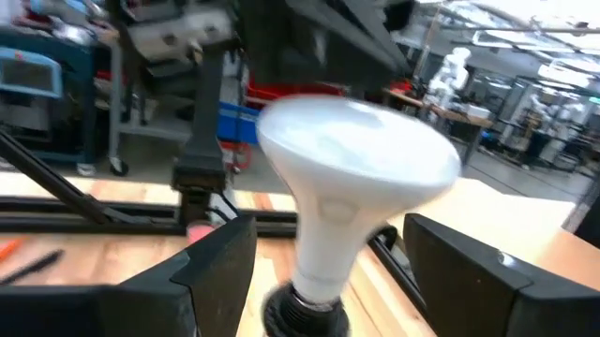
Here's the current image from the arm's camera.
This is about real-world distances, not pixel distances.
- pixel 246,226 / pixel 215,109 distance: 43 cm
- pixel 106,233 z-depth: 48 cm
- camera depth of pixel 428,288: 9 cm
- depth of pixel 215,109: 49 cm
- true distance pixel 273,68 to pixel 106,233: 46 cm
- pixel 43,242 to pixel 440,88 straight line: 328 cm
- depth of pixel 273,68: 16 cm
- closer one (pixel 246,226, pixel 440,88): Pixel 246,226
